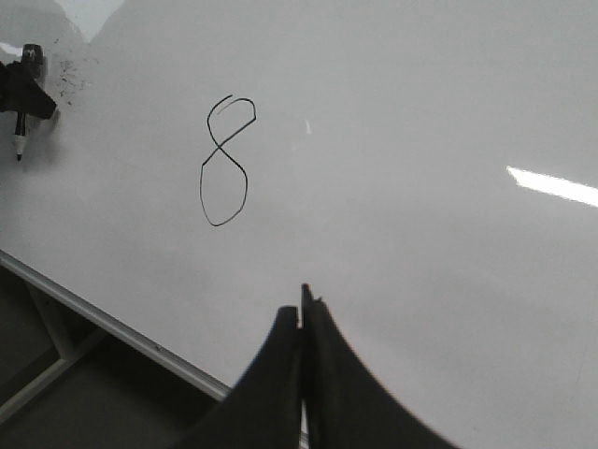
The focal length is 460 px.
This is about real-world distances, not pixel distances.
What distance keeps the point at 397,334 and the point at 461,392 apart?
63mm

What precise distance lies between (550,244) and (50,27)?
23.58 inches

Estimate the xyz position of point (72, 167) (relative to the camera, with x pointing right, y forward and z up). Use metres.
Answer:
(-0.273, 0.565, 0.056)

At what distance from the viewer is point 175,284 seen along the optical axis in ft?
1.631

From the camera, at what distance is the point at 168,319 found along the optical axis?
50.3cm

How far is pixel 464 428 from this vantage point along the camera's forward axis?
1.194 ft

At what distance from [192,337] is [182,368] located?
0.035 m

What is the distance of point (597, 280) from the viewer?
31.7 centimetres

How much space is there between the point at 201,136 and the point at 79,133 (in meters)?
0.182

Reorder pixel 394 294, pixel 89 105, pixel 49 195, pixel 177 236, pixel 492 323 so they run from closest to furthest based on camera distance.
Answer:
pixel 492 323, pixel 394 294, pixel 177 236, pixel 89 105, pixel 49 195

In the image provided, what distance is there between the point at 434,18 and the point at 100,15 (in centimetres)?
38.4

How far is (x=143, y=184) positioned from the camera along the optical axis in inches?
20.26

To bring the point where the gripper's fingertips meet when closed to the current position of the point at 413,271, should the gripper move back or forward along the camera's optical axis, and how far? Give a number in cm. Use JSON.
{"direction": "forward", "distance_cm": 26.0}

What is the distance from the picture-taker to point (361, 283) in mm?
399

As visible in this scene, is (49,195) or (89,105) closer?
(89,105)

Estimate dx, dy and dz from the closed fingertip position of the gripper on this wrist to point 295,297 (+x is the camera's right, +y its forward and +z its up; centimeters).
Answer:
(-0.3, 31.4, -4.7)

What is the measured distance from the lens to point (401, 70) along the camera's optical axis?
0.378 metres

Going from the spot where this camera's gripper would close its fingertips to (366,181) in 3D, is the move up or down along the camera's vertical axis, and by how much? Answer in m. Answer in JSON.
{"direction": "up", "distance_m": 0.060}

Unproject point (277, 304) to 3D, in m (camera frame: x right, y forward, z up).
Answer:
(-0.017, 0.439, -0.086)

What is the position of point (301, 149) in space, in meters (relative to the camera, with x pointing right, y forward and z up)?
(0.005, 0.424, 0.059)

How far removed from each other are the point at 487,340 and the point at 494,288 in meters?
0.041

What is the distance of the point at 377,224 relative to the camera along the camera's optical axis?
1.281 ft

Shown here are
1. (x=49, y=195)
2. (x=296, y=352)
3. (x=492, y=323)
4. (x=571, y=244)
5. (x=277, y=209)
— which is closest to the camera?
(x=296, y=352)

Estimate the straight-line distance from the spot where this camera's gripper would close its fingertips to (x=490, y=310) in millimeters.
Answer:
277

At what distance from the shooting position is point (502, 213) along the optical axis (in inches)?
13.53

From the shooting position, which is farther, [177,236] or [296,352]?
[177,236]
